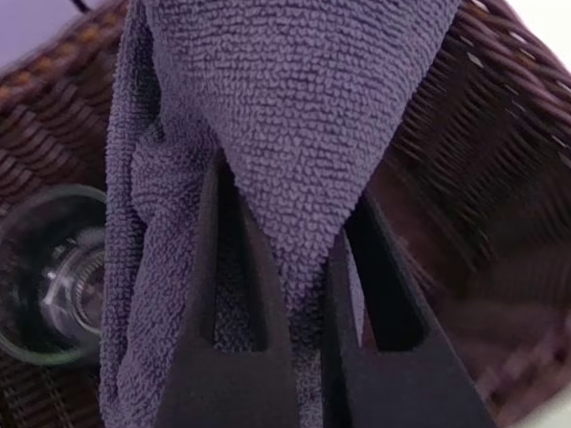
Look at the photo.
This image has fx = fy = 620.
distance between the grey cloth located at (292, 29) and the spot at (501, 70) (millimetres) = 130
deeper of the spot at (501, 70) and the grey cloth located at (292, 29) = spot at (501, 70)
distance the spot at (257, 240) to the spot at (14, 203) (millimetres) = 209
